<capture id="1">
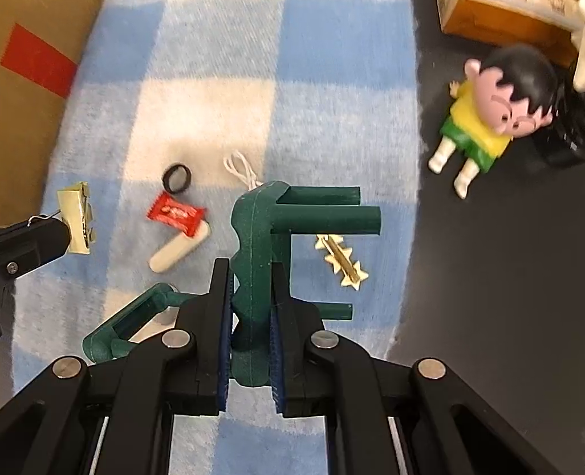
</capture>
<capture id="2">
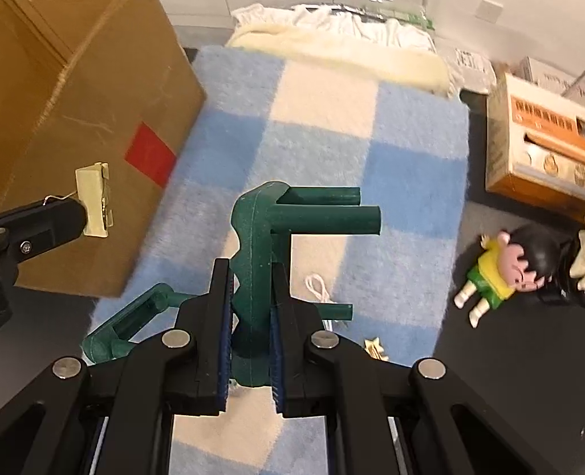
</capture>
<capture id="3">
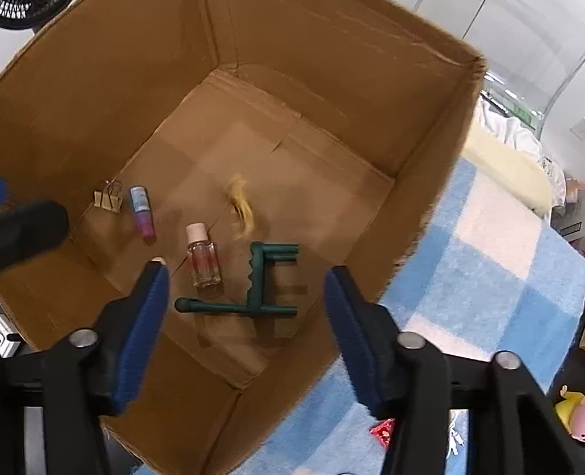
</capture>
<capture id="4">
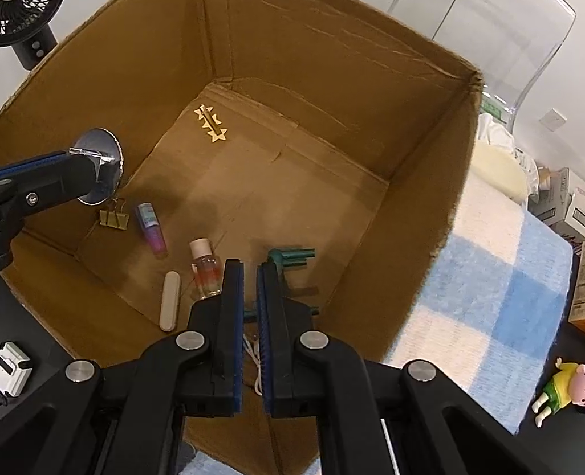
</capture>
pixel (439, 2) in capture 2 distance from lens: 0.92 m
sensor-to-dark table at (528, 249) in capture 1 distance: 0.28 m
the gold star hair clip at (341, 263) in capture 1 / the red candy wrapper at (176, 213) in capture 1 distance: 0.14 m
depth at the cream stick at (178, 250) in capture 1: 0.29 m
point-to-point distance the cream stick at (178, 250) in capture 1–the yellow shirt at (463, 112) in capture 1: 0.27 m
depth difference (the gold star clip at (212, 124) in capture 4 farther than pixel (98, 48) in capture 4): 0.18 m
